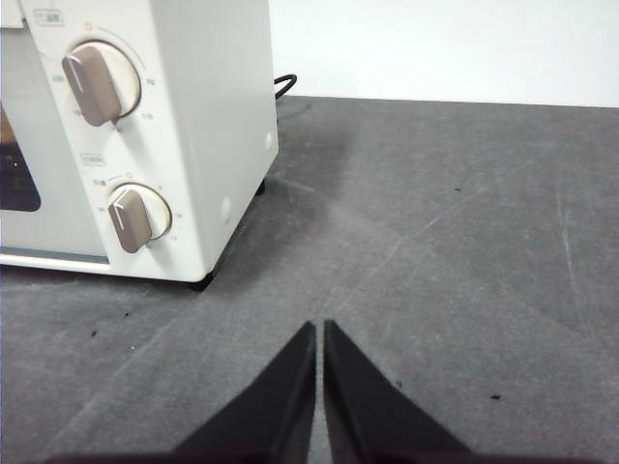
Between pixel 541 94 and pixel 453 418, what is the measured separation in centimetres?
58.0

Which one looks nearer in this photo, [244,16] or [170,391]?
[170,391]

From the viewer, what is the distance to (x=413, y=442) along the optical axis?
6.8 cm

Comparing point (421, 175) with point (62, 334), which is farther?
point (421, 175)

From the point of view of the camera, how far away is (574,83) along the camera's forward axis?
25.01 inches

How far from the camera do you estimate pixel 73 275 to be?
326 millimetres

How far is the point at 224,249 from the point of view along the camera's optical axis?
0.35 metres

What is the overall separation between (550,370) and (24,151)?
32.7 cm

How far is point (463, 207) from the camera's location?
0.41 m

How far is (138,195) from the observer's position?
24.5 centimetres

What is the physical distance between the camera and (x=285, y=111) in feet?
2.10

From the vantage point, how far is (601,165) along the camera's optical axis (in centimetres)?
48.5

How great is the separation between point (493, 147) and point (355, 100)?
9.58 inches

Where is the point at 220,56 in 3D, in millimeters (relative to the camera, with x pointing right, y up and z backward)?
(-60, 107, -268)

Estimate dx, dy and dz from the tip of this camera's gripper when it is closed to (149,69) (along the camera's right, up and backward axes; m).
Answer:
(-0.080, 0.106, -0.083)

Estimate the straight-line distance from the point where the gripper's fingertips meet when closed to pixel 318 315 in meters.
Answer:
0.17

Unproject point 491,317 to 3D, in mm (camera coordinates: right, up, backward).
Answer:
(116, -58, -291)

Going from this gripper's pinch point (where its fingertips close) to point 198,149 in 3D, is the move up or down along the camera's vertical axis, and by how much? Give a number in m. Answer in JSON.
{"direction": "up", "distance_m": 0.076}

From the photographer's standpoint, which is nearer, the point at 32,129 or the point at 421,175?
the point at 32,129

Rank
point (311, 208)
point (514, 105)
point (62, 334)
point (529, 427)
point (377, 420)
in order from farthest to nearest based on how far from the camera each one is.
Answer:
point (514, 105) > point (311, 208) > point (62, 334) > point (529, 427) > point (377, 420)

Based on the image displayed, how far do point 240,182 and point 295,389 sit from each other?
0.26 metres

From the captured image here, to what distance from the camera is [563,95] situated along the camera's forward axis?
25.47 inches

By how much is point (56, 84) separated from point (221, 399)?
0.18m

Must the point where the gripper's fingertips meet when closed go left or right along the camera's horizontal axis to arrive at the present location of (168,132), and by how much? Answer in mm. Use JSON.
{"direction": "left", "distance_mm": 77}

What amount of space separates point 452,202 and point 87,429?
1.113 ft

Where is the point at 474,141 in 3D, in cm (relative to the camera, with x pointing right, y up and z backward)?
(19.5, 11.1, -54.3)

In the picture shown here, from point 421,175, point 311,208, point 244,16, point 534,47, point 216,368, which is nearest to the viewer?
point 216,368
